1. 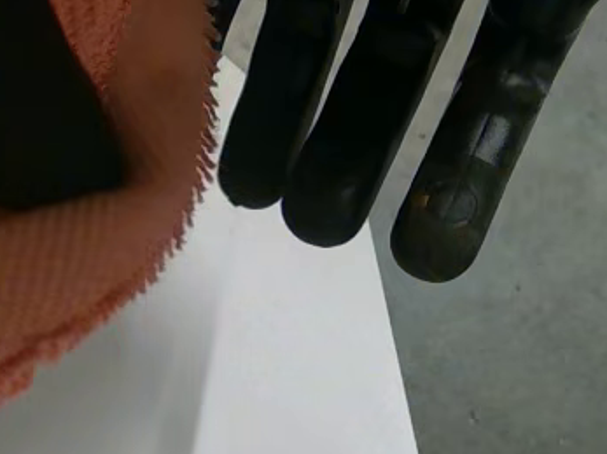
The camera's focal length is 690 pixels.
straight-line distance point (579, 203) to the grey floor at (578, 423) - 28.6 centimeters.
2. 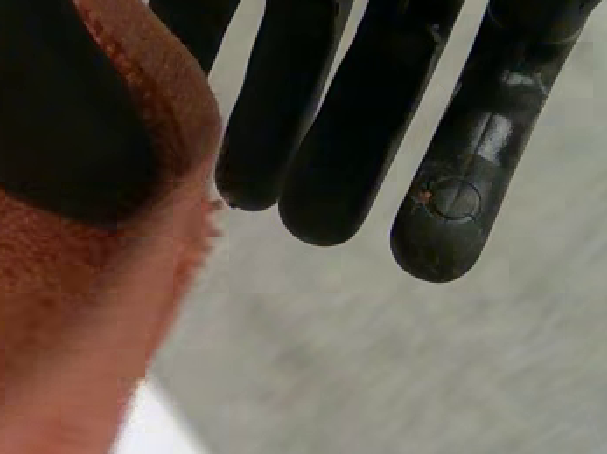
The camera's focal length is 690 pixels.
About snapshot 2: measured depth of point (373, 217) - 72.9 centimeters.
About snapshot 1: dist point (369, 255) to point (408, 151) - 19.4 centimeters.
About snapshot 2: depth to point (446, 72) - 70.2 centimeters.
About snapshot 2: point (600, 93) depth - 67.9 centimeters.
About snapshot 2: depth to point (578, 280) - 69.9 centimeters.
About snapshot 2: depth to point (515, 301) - 71.2 centimeters.
